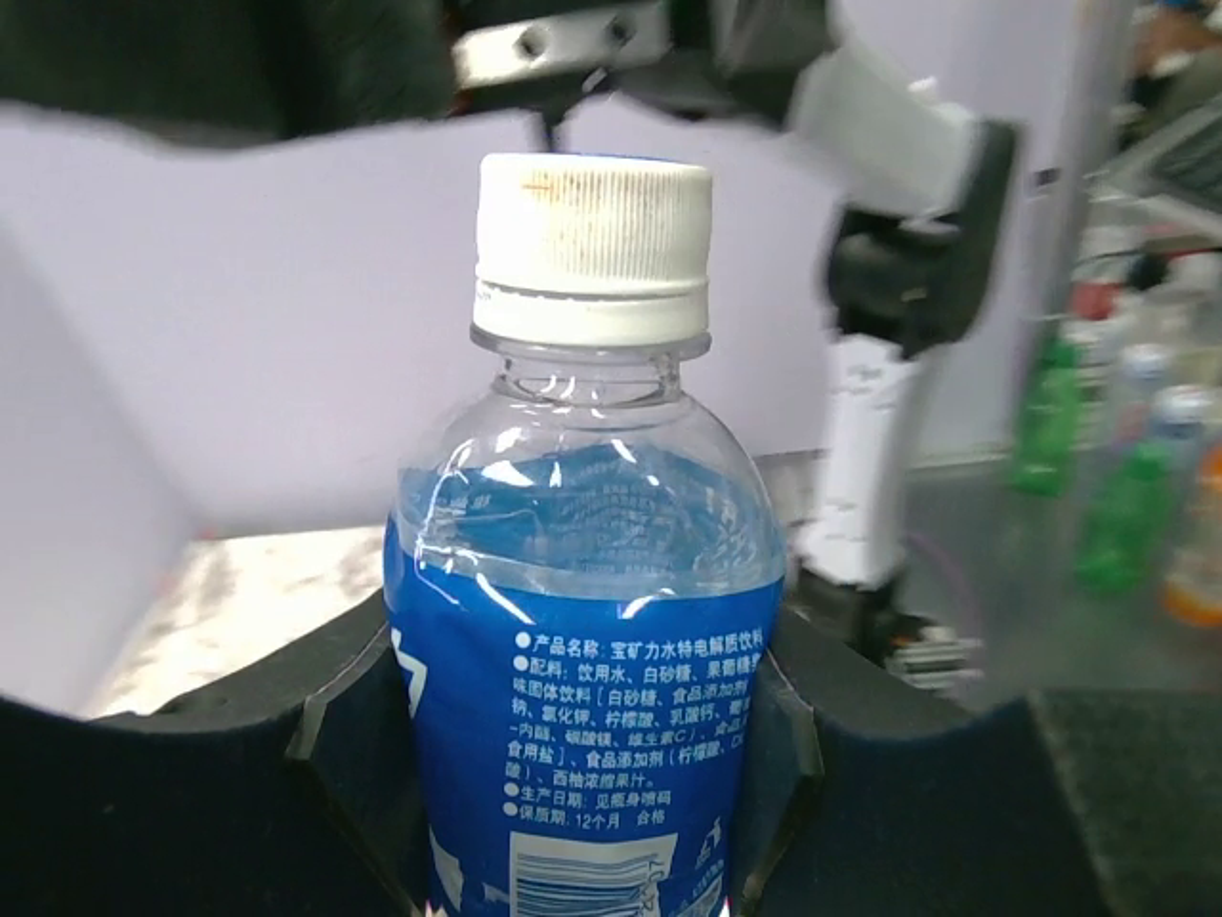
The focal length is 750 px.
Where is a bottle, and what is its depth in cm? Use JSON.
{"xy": [587, 545], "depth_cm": 8.9}
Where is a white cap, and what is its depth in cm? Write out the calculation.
Position in the image: (592, 243)
Edges: (478, 246), (707, 256)
Size in pixels = √((707 − 478)² + (256 − 246)²) = 229 px
True size ≈ 2.9 cm
Distance from the camera = focal length × true size / size in pixels = 750 × 2.9 / 229 = 9.5 cm
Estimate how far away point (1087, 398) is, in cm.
76.9
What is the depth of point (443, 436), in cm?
10.1
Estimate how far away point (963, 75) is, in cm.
64.4
